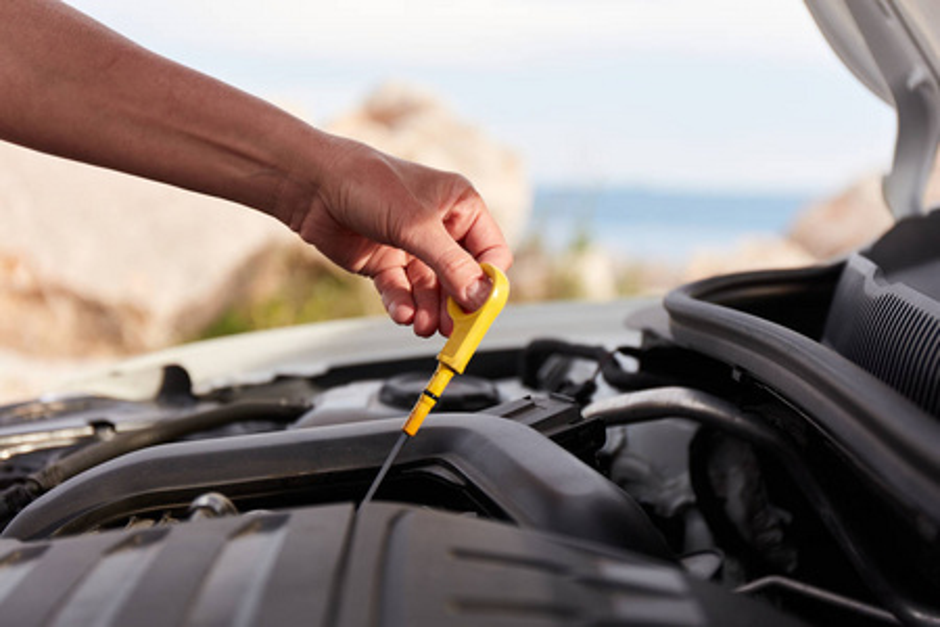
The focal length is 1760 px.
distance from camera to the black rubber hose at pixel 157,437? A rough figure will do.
117 cm.
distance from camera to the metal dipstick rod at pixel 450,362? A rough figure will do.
100 cm.
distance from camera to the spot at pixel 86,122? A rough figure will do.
107 cm.
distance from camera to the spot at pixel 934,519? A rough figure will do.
83 cm.
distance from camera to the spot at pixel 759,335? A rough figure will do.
102 cm.
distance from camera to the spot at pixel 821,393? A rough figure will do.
94 cm.
